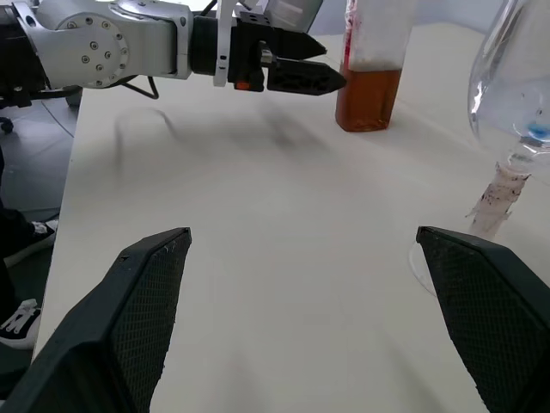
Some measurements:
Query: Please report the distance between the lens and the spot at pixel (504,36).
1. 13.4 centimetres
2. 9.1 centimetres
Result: 1
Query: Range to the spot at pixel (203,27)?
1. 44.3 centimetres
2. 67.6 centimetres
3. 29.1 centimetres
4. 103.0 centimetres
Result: 3
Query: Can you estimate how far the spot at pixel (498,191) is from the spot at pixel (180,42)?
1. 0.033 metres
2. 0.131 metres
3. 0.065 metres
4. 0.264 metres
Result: 4
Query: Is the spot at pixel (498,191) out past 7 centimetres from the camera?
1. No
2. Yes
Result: 2
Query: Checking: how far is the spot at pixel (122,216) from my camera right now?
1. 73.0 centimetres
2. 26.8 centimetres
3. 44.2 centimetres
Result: 2
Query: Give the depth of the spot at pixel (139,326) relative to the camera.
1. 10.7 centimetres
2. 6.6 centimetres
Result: 2
